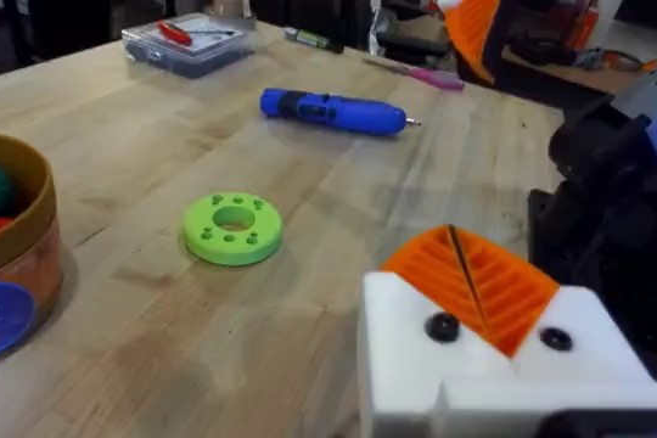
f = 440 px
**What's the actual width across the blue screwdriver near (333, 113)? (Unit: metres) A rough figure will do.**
About 0.04m

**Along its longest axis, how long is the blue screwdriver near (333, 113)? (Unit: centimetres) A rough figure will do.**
About 24cm

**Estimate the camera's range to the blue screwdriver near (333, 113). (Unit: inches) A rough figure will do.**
About 24in

